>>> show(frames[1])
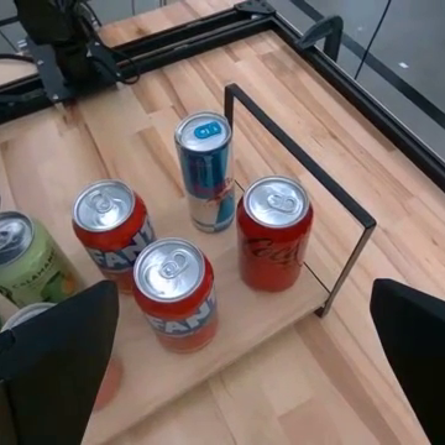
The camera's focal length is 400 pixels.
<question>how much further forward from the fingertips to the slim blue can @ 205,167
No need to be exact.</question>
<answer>approx. 27 cm</answer>
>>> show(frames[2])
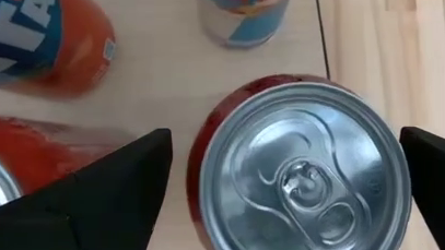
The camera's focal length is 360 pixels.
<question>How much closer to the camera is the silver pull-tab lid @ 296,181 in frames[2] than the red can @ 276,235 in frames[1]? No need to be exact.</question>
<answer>24 cm</answer>
